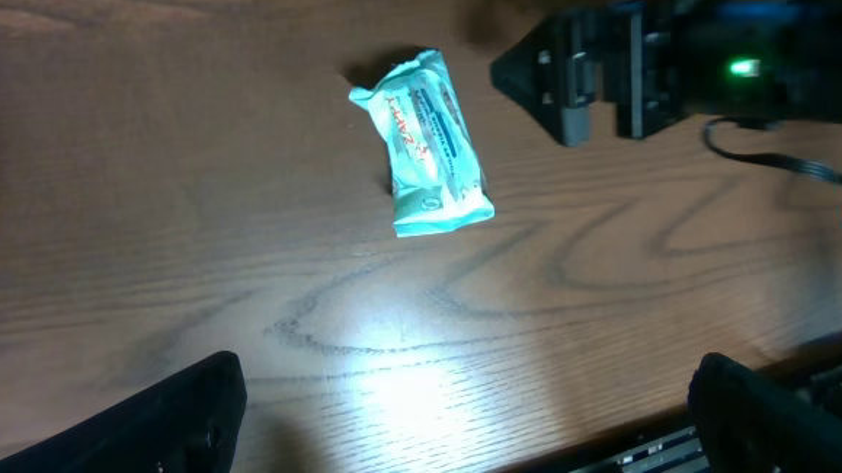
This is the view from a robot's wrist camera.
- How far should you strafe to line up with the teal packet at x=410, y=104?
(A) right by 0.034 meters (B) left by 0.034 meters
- (B)
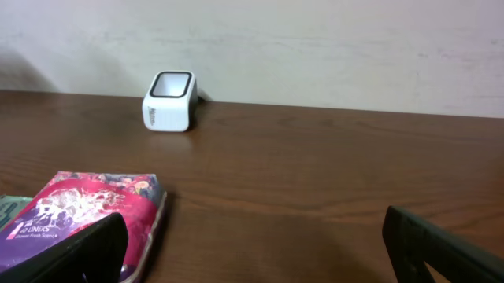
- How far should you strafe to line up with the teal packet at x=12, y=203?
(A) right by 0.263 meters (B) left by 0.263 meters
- (B)
